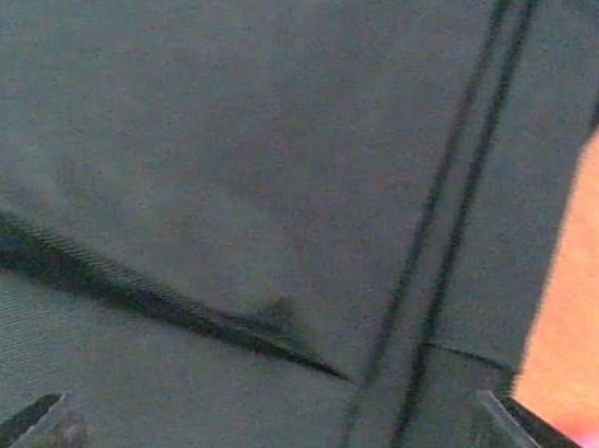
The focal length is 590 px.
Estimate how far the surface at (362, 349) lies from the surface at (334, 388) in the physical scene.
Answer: Straight line: 16 mm.
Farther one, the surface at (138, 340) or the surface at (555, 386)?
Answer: It would be the surface at (555, 386).
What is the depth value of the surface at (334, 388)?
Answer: Close to 193 mm.
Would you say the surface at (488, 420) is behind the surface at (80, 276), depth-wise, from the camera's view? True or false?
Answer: false
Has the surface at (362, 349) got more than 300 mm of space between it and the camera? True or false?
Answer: false
